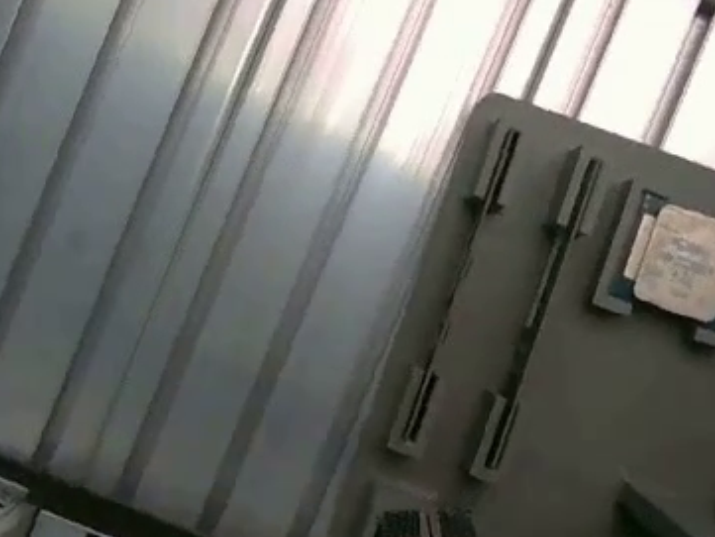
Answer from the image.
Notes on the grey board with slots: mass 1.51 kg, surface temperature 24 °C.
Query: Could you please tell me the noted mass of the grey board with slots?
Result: The noted mass of the grey board is 1.51 kg.
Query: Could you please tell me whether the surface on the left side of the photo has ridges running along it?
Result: Yes, the surface on the left has long ridges running along it.
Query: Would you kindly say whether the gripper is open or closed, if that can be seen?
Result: It can't be clearly seen.
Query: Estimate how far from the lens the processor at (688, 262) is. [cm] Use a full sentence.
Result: The estimated depth of the processor at (688, 262) from the camera is 32.6 centimeters.
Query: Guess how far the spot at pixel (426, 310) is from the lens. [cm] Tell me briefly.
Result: The spot at pixel (426, 310) sits 33.9 centimeters from the camera.
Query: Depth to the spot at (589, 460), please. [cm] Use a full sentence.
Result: Relative to the camera, the spot at (589, 460) sits at a depth of 33.6 centimeters.
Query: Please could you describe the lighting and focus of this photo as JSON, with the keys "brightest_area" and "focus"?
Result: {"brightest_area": "top right", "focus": "slightly soft"}
